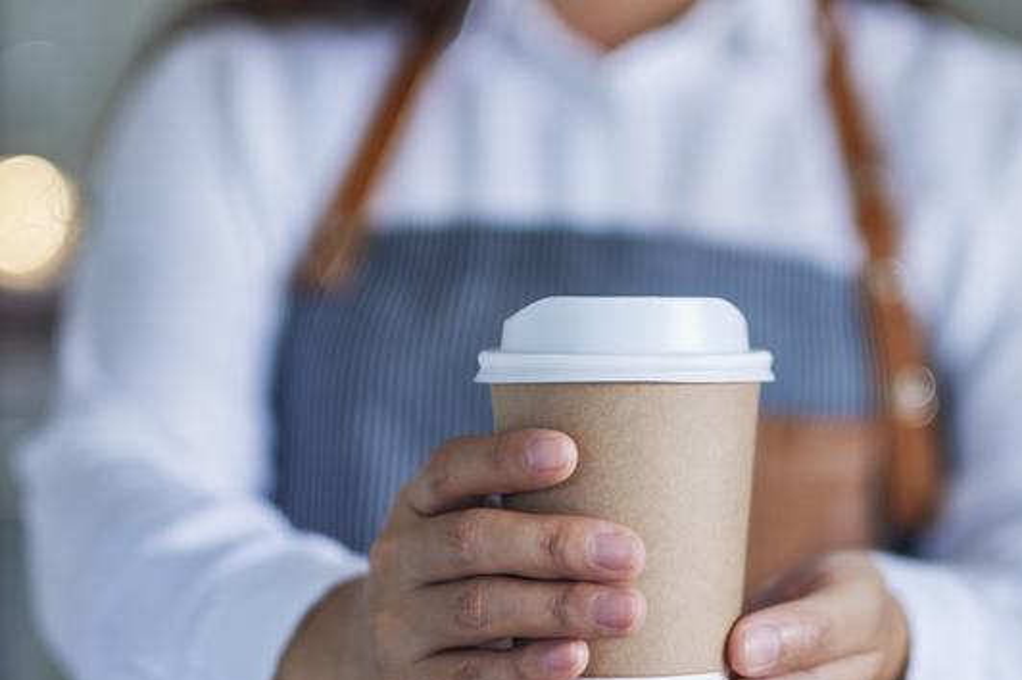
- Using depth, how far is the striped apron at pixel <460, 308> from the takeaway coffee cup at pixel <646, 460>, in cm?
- Best guess: 40.6 cm.
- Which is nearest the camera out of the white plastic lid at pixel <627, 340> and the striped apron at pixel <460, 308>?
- The white plastic lid sits closer.
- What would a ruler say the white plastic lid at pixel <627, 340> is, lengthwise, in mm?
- 87 mm.
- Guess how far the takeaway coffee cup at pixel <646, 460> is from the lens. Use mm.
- Close to 775 mm.
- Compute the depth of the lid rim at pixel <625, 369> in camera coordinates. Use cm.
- Looks like 76.3 cm.
